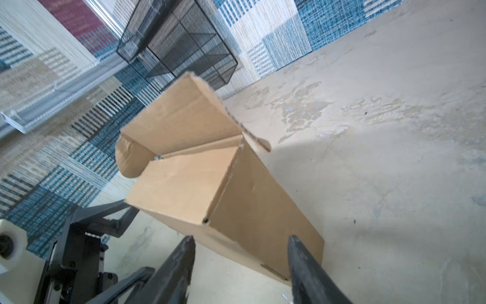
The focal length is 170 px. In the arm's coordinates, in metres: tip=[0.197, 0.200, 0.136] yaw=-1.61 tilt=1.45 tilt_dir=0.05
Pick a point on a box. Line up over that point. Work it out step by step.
Box: at (210, 190)
Going straight down, the gripper lands at: (238, 247)
Error right in the picture ≈ 0.000 m
Error up in the picture ≈ 0.019 m
Picture right, in the arm's axes = (cos(yaw), sin(yaw)) = (cos(-1.61), sin(-1.61)) = (-0.039, -0.999)
Picture up, in the arm's axes = (-sin(yaw), cos(yaw)) = (0.999, -0.039)
Move = error right × picture right + error up × picture up = 0.000 × (-0.039, -0.999) + 0.019 × (0.999, -0.039) = (0.019, -0.001) m
Goal = tip + move = (0.197, 0.200) + (0.019, -0.001) = (0.216, 0.199) m
Distance to move = √(0.019² + (-0.001)²) = 0.019 m
Lined up already (within 0.02 m)? 0.019 < 0.02, so yes
